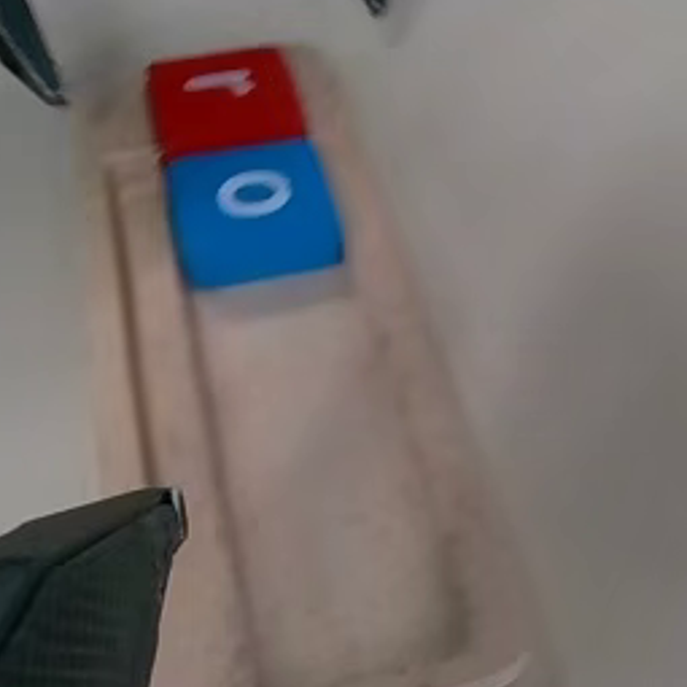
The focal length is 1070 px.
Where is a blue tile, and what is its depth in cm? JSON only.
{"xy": [251, 208], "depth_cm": 21.1}
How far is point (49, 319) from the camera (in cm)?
21.4
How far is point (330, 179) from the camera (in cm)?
23.8
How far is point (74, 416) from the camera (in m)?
0.200
